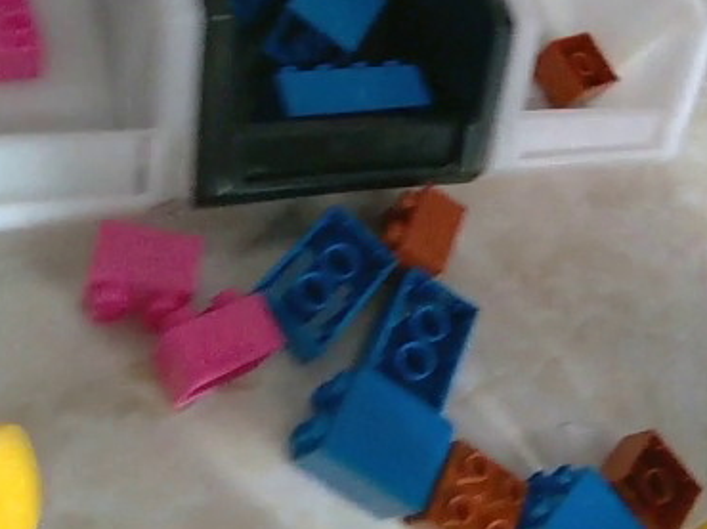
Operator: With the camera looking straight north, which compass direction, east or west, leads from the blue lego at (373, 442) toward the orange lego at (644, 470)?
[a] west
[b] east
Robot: b
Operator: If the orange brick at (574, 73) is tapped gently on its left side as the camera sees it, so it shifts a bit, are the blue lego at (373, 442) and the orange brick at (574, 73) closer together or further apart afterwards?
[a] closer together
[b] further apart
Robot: b
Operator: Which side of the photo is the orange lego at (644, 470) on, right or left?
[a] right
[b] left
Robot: a
